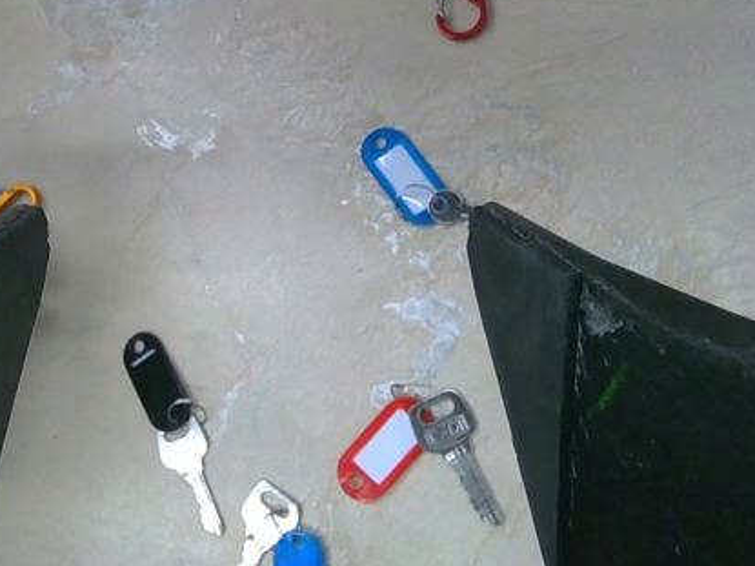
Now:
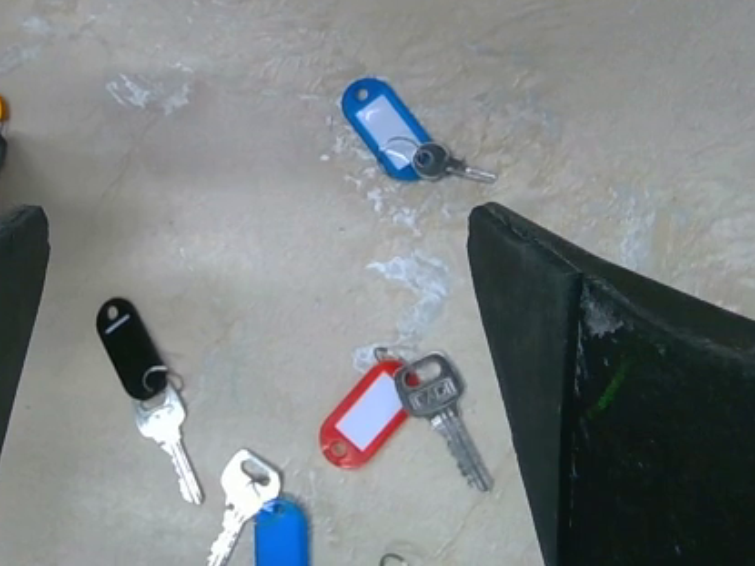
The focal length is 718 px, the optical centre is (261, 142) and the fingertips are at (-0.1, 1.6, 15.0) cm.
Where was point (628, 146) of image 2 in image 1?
[632, 196]
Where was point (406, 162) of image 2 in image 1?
[422, 208]
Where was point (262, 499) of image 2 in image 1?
[281, 531]
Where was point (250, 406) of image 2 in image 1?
[270, 439]
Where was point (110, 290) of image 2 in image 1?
[137, 324]
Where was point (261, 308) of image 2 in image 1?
[282, 345]
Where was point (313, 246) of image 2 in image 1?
[333, 286]
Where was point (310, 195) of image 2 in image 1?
[330, 237]
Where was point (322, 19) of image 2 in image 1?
[344, 71]
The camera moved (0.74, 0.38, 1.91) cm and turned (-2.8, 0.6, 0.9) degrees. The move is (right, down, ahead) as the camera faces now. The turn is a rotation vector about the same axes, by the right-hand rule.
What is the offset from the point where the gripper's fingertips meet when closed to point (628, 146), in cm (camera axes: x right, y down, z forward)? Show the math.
Match in image 1: (632, 196)
Lens distortion: small
Corrected for the turn = (632, 196) rotated by (2.8, -0.6, -0.9) degrees = (622, 155)
Parallax in y = 155 - 146 = 9 px, too small to triangulate
Estimated depth ≈ 26.4 cm
Right of the camera ≈ 13.7 cm
Down from the camera ≈ 0.2 cm
From the fingertips = (right, down, depth) - fingertips = (13.7, 0.2, 26.4) - (-0.1, 1.6, 15.0) = (13.8, -1.4, 11.4) cm
Would the fingertips close on that exact spot? no
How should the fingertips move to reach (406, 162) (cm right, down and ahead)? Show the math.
Match in image 1: (422, 208)
Lens distortion: small
Corrected for the turn = (422, 208) rotated by (2.8, -0.6, -0.9) degrees = (414, 170)
Parallax in x = 414 - 406 = 8 px, too small to triangulate
Estimated depth ≈ 29.0 cm
Right of the camera = (x - centre x) * depth / focal length = (406 - 261) * 29.0 / 718 = 5.9 cm
Down from the camera = (y - centre y) * depth / focal length = (162 - 142) * 29.0 / 718 = 0.8 cm
From the fingertips = (right, down, depth) - fingertips = (5.9, 0.8, 29.0) - (-0.1, 1.6, 15.0) = (6.0, -0.8, 14.0) cm
Would the fingertips close on that exact spot? no
